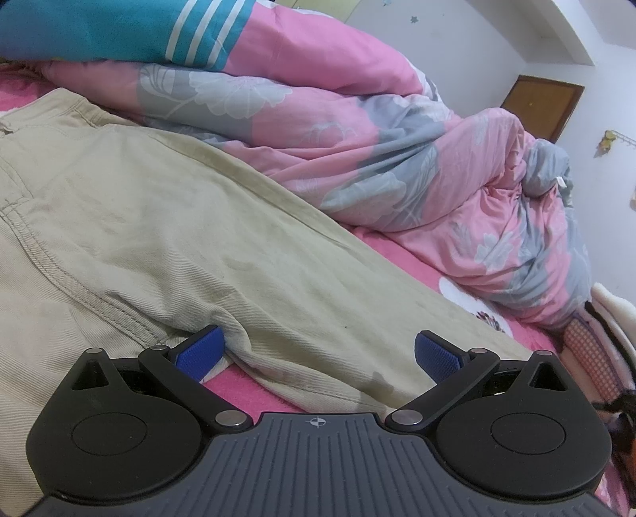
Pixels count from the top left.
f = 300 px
Prompt: Point (428, 271) from point (550, 289), distance? Report lengths in mm. Say it as you would aloud.
Response: three hundred eleven millimetres

Prompt: Point (503, 210) from point (376, 282), distance? Report lengths in mm. Say it as you would aloud.
Response: three hundred sixty-six millimetres

Prompt: Point (165, 51) from point (417, 414), distance? Report lengths in mm. Say it as you would aloud.
Response: three hundred fifty-nine millimetres

Prompt: Point (376, 282) is further than point (417, 414) by how much? Report lengths in mm. Say it as you would aloud.
Response: two hundred eighteen millimetres

Prompt: Which is at a greater distance from the camera, point (165, 51) or point (503, 210)?
Response: point (503, 210)

